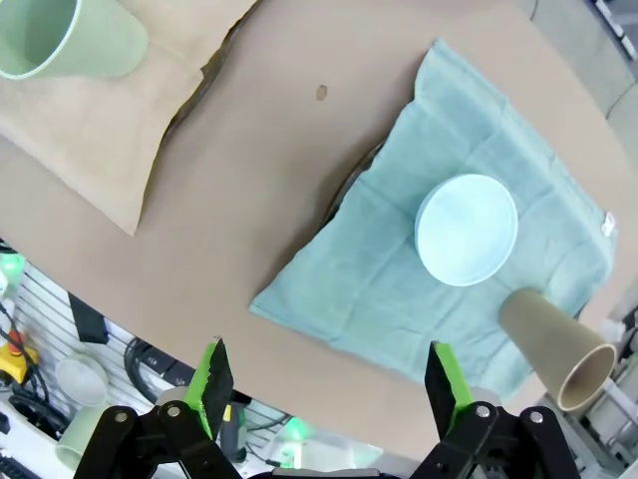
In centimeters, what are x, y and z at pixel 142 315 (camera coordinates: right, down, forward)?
(-21.8, 8.1, 39.0)

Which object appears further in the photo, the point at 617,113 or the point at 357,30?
the point at 617,113

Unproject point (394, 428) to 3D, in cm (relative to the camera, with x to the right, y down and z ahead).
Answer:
(10.8, 27.7, 50.2)

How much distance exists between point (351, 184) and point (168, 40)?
0.230 m

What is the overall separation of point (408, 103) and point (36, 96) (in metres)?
0.405

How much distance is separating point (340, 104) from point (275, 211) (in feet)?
0.411

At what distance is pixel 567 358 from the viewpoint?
11.57 inches

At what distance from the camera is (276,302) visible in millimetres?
382

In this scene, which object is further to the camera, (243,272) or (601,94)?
(601,94)

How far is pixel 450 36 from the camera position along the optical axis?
0.318m

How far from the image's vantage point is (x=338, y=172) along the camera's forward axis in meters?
0.358

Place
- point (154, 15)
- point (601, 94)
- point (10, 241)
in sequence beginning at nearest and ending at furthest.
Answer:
point (154, 15)
point (10, 241)
point (601, 94)

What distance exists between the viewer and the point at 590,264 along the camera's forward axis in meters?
0.415

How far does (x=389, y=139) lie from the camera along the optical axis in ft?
1.070

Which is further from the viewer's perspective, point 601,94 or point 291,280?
point 601,94

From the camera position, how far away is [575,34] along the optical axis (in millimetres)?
1122

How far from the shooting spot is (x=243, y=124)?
33.1 cm

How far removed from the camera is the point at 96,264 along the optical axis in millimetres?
362

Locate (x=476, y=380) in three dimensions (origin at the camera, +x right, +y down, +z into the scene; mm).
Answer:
(215, 188, 459)

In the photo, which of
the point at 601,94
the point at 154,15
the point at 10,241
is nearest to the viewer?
the point at 154,15

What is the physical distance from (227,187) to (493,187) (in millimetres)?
263

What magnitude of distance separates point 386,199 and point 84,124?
0.323 meters

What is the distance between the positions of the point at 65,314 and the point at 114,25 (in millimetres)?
540
